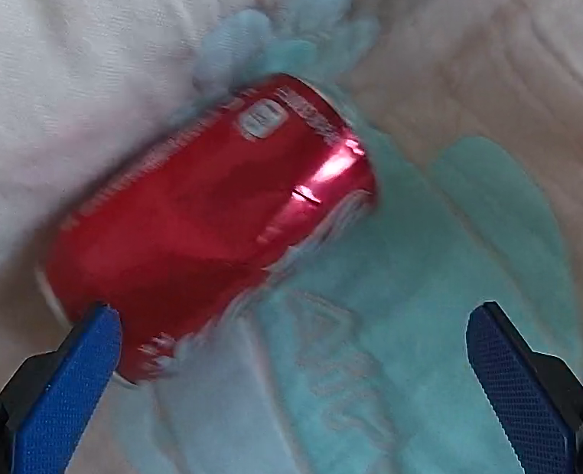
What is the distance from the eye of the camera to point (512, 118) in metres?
0.211

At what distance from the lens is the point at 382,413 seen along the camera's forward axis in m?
0.163

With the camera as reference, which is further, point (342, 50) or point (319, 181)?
point (342, 50)

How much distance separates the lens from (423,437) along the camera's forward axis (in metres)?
0.157

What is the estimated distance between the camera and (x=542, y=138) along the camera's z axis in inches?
8.13

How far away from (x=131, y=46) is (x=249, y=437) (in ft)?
0.442

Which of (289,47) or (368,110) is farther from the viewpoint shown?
(368,110)

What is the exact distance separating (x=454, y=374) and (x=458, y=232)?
2.38 inches

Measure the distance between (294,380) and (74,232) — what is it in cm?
9.3

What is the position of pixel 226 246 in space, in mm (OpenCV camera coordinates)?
(-18, 3, 133)

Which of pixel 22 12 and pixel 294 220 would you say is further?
pixel 294 220

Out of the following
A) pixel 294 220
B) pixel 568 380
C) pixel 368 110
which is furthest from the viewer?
pixel 368 110

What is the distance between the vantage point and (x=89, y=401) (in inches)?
3.75

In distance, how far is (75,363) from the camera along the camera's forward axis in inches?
3.55

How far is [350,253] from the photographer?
189mm

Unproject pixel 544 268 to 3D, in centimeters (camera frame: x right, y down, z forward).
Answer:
(10.8, 1.6, 18.2)

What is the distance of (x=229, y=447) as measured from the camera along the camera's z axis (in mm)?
159

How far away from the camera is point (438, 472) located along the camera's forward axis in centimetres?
15.1

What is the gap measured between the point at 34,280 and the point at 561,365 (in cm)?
16.3

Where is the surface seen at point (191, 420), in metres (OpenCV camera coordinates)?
(-0.036, 0.068, 0.163)

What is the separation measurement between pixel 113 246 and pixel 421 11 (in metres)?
0.150

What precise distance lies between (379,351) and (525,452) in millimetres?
94

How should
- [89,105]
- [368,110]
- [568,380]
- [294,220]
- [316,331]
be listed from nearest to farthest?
[568,380], [89,105], [294,220], [316,331], [368,110]
